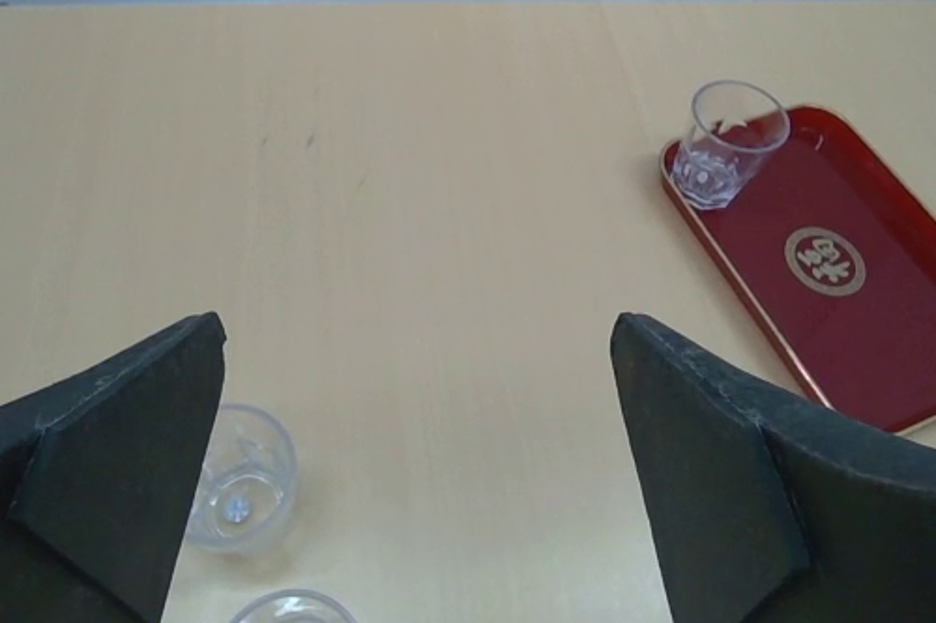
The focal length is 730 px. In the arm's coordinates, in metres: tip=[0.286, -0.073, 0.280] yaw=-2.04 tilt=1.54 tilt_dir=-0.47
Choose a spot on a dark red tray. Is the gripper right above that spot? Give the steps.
Dark red tray: pixel (893, 330)
Spot straight below the gripper: (398, 605)
Gap right in the image ≈ 0.314 m
Gap up in the image ≈ 0.163 m
Image right, in the arm's axes = (cos(yaw), sin(yaw)) = (cos(-2.04), sin(-2.04)) = (-0.452, -0.892)
Image up, in the arm's axes = (-sin(yaw), cos(yaw)) = (0.892, -0.452)
Move = gap right × image right + gap up × image up = 0.314 × (-0.452, -0.892) + 0.163 × (0.892, -0.452) = (0.003, -0.354) m
Target = tip + move = (0.286, -0.073) + (0.003, -0.354) = (0.289, -0.427) m
Distance to move = √(0.003² + (-0.354)²) = 0.354 m
Lined up (within 0.02 m)? 0.354 ≥ 0.02, so no
